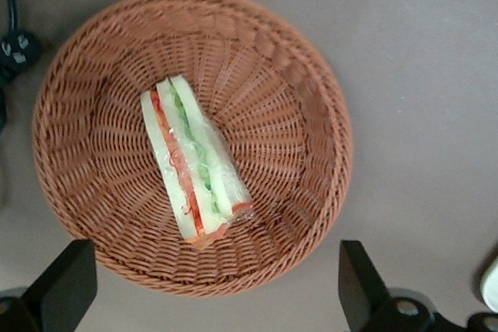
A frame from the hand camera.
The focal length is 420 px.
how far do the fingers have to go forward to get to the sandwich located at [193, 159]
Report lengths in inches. Looks like 7.0 inches.
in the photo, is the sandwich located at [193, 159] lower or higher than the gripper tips The sandwich located at [193, 159] is higher in the photo.
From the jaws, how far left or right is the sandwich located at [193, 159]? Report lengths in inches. My estimate is 1.4 inches to the left.
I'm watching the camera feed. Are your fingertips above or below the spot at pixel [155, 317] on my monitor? The fingertips appear above the spot at pixel [155, 317] in the camera image.
